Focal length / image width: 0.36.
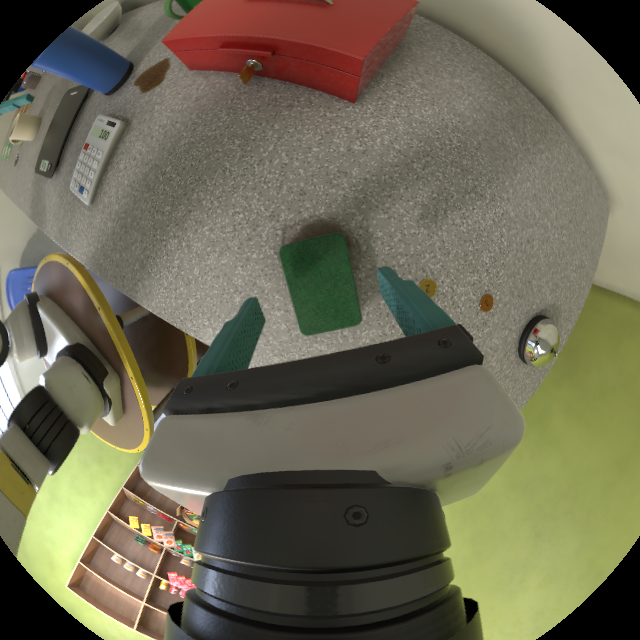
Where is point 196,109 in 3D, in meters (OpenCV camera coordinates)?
(-0.158, -0.269, 0.179)

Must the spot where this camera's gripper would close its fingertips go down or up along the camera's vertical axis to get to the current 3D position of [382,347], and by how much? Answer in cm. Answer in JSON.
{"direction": "down", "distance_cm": 2.9}

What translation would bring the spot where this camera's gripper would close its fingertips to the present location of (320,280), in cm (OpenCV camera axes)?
(0.1, -1.8, 3.5)

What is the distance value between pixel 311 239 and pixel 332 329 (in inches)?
3.59

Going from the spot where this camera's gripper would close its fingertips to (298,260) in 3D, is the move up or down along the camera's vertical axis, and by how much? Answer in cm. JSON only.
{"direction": "up", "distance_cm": 3.6}

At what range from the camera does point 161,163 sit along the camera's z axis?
20.4 centimetres

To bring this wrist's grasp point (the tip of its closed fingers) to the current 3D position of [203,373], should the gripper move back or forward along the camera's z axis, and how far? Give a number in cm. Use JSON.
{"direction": "back", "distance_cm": 8.3}

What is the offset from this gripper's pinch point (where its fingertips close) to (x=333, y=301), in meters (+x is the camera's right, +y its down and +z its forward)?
(0.014, 0.002, 0.041)

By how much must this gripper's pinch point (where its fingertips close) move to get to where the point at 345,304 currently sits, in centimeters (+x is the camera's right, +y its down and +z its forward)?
(2.6, 0.5, 4.2)

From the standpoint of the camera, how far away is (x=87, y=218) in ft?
0.726

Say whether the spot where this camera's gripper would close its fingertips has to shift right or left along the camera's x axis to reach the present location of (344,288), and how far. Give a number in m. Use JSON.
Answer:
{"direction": "right", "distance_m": 0.025}

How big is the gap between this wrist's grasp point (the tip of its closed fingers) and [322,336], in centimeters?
9.7

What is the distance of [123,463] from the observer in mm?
1497

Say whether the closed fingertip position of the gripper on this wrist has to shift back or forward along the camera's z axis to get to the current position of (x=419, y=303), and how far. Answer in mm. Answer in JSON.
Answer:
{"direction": "back", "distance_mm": 74}

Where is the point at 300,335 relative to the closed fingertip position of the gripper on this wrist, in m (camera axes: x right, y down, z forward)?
(-0.022, 0.038, 0.089)

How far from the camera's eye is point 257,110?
7.29 inches

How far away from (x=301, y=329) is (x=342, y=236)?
0.101 meters

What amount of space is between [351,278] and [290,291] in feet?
0.197

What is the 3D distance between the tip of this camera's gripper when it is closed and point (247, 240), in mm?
118

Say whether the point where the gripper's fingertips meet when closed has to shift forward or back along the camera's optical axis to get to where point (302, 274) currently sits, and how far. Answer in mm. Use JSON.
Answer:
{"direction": "forward", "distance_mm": 34}
